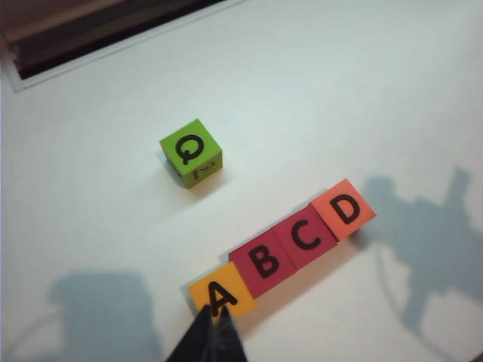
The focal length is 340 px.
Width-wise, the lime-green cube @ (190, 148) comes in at 0.054 m.
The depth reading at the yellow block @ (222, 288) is 0.330 m.
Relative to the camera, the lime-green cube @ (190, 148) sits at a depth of 0.379 m.
